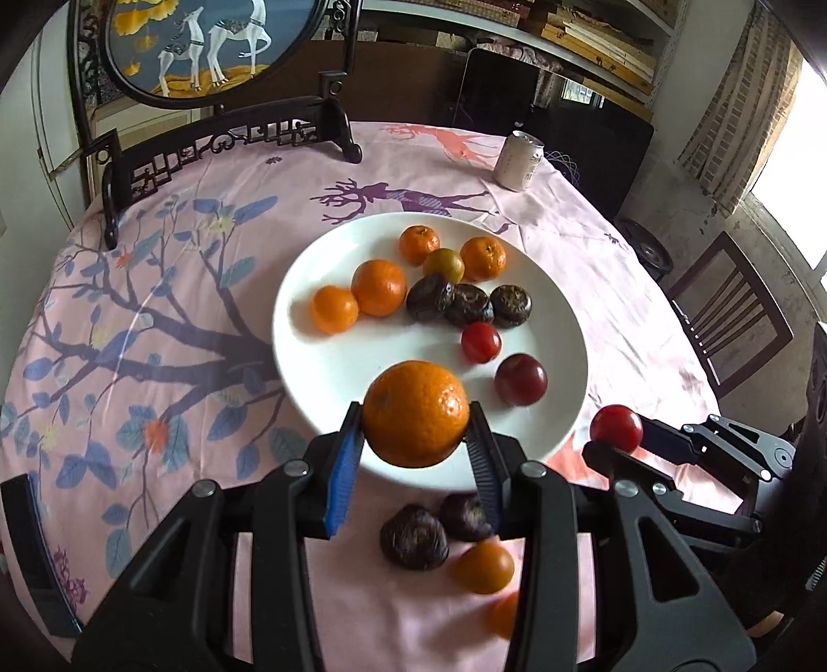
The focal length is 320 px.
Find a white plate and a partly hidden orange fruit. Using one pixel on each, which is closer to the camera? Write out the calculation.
White plate: at (325, 371), depth: about 21.7 cm
Partly hidden orange fruit: at (414, 409), depth: about 10.0 cm
Comparison: 10.0 < 21.7
Answer: partly hidden orange fruit
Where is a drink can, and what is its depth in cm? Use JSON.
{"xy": [521, 155], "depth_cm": 40.6}
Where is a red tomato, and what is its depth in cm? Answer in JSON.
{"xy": [615, 425], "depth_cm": 12.9}
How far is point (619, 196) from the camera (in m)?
1.23
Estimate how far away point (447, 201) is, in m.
0.39
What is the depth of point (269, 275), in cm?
26.5
